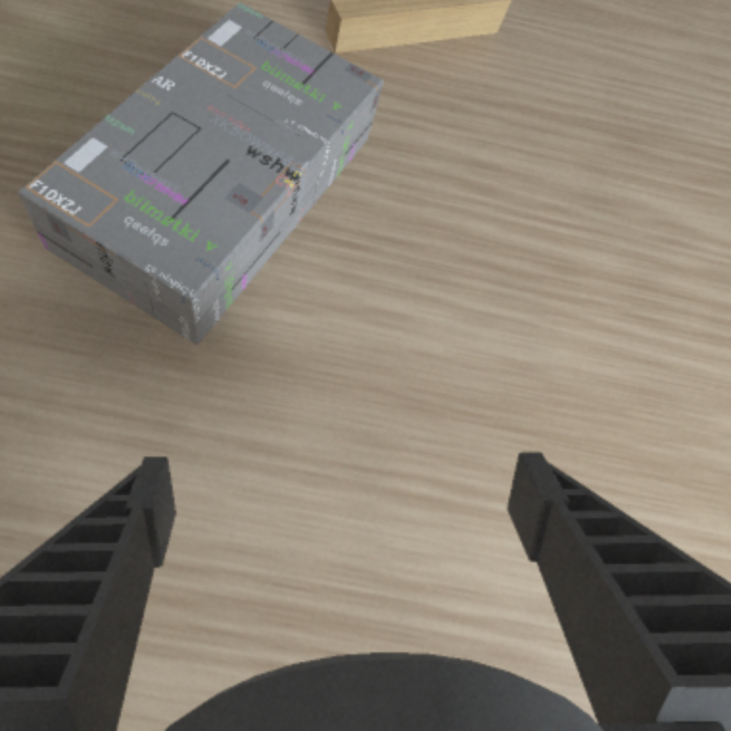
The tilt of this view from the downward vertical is 27°.
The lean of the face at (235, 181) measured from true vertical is 90°.
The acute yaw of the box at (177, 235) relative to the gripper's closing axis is 57°.
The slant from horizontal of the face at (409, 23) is 90°.
